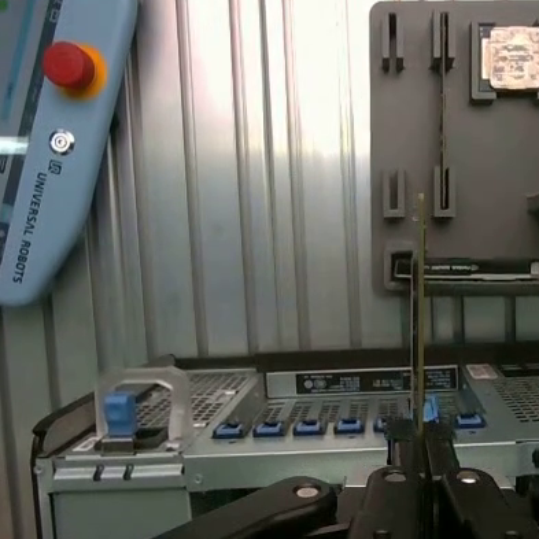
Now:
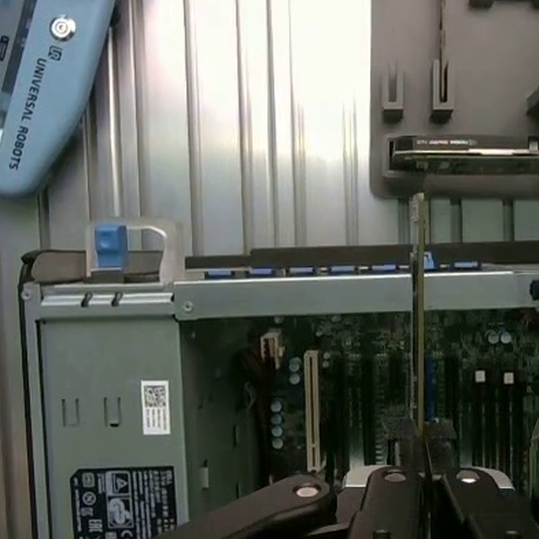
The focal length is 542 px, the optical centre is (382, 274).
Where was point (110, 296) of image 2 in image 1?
[121, 469]
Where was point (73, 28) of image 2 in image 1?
[72, 141]
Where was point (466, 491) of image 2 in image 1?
on the gripper
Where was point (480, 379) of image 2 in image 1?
hidden
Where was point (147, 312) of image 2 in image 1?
[158, 485]
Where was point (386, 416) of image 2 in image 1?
hidden
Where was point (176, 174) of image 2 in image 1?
[178, 271]
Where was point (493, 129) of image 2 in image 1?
[494, 229]
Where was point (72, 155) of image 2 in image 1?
[74, 258]
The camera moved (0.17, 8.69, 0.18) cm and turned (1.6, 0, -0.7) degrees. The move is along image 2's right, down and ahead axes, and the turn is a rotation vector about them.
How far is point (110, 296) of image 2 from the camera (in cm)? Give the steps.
Same point in image 1: (121, 469)
Lens distortion: small
Corrected for the turn = (121, 469) rotated by (-1.6, 0, 0.7) degrees = (116, 483)
Shift in y = 483 - 296 = 187 px
Pixels from centre = 483 - 274 = 209 px
Depth = (focal length * move down - pixels from centre * move ahead) / shift = (542 * 8.69 - 209 * 0.18) / 187 = (4709.98 - 37.62) / 187 = 4672.36 / 187 = 25.0 cm
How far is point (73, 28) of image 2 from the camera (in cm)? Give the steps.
Same point in image 1: (72, 141)
Lens distortion: small
Corrected for the turn = (72, 141) rotated by (-1.6, 0, 0.7) degrees = (76, 153)
Shift in y = 153 - 28 = 125 px
Pixels from centre = 153 - 274 = -121 px
Depth = (focal length * move down - pixels from centre * move ahead) / shift = (542 * 8.69 - (-121) * 0.18) / 125 = (4709.98 - (-21.78)) / 125 = 4731.76 / 125 = 37.9 cm
